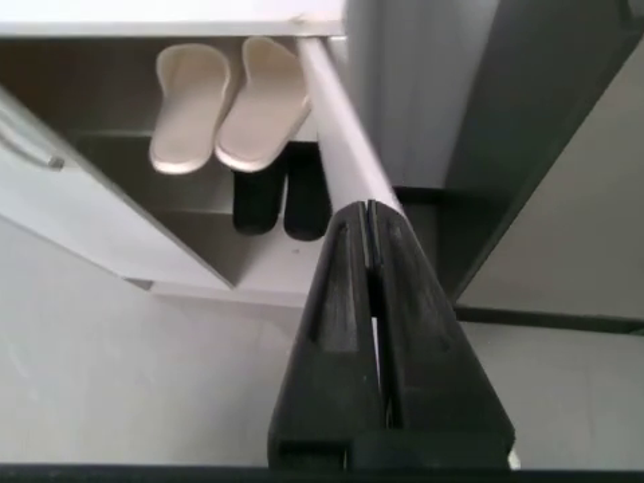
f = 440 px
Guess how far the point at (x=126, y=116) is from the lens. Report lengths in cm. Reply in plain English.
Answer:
57.9 cm.
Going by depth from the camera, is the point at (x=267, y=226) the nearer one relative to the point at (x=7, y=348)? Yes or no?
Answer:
Yes.
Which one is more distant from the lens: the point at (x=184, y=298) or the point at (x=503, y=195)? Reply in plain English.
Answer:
Looks like the point at (x=184, y=298).
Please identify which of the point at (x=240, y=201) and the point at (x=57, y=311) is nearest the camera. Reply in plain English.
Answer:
Going with the point at (x=240, y=201).
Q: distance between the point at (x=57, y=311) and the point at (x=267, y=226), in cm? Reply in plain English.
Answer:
Best guess: 77.4 cm.
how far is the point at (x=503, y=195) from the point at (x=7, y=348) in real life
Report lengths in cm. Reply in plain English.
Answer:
Approximately 128.3 cm.
